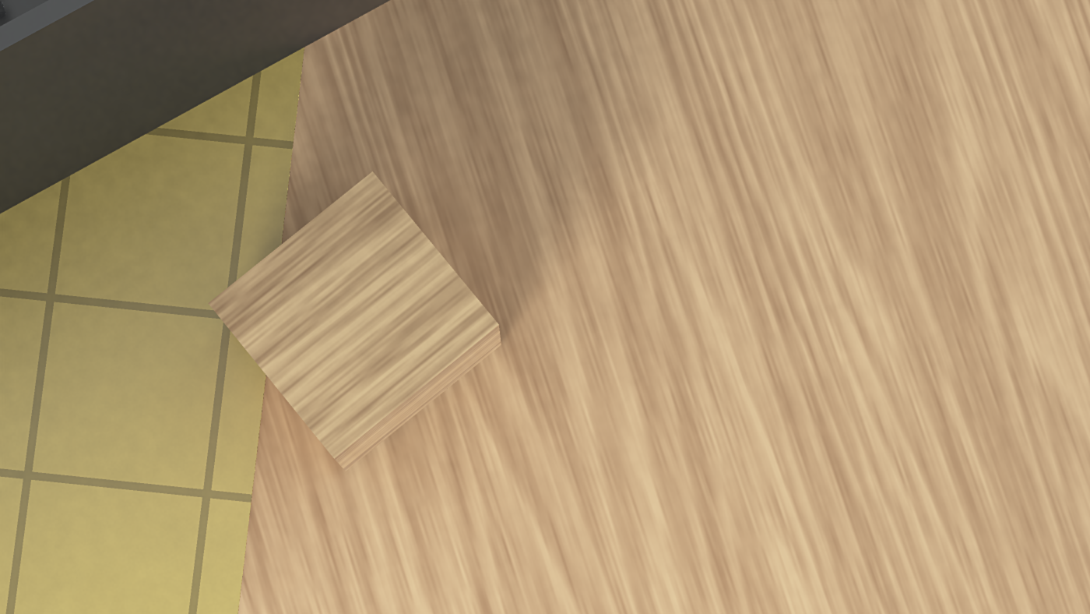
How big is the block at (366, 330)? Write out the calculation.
True span: about 5.3 cm
Edge pixels: (290, 237), (426, 404)
Span in the image = sqrt((426 - 290)^2 + (404 - 237)^2) = 215 px
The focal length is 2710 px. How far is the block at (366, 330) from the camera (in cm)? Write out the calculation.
Depth = focal length * true span / span in the image = 2710 * 5.3 / 215 = 66.8 cm
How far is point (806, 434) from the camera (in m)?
0.67
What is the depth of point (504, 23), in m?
0.68
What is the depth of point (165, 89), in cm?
64.9
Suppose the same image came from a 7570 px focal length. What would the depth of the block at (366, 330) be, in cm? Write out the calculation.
Depth = focal length * true span / span in the image = 7570 * 5.3 / 215 = 186.6 cm
